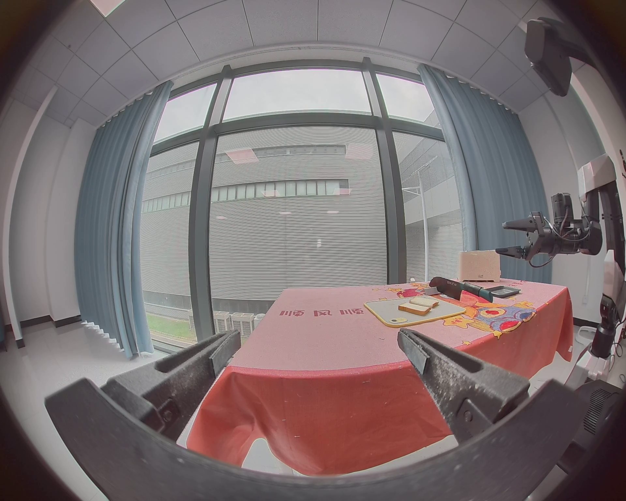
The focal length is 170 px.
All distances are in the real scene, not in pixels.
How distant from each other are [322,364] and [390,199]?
1162 millimetres

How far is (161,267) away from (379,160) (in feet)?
6.457

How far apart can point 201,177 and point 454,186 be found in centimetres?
201.8

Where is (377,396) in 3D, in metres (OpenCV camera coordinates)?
(0.095, 0.218, 0.196)

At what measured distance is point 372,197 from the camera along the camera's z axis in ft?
3.908

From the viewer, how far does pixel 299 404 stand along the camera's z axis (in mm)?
193

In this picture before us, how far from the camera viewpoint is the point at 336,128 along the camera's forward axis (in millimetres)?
1182

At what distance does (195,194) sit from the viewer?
1.037m

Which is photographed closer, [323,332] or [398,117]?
[323,332]

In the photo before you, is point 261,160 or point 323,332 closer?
point 323,332

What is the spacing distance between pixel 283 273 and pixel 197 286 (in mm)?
628

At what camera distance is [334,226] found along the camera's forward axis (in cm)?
118.9

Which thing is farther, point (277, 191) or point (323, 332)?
point (277, 191)

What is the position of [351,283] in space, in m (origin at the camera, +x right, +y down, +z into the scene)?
(0.271, 0.240, 1.185)

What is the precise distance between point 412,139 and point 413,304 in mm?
1437

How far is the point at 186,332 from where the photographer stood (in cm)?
114.4

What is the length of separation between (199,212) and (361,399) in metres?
1.338

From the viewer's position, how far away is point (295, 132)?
118.0 cm

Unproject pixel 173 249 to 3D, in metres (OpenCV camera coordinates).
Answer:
(-1.111, 0.002, 1.134)

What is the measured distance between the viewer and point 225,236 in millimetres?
1187

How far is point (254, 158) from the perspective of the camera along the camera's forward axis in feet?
3.873
